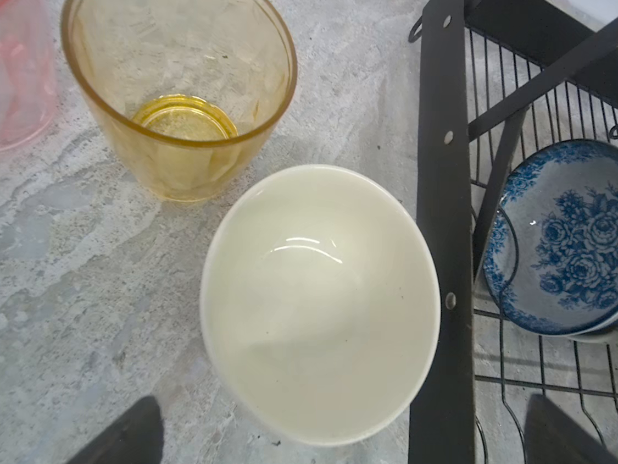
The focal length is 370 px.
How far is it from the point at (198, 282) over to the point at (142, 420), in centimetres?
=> 12.3 centimetres.
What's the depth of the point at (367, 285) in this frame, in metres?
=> 0.225 metres.
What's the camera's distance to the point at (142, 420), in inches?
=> 3.6 inches.
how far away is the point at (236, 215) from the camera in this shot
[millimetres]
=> 165 millimetres.
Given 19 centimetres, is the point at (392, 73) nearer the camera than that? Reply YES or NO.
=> NO.
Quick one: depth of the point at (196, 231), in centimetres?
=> 21.8 centimetres.
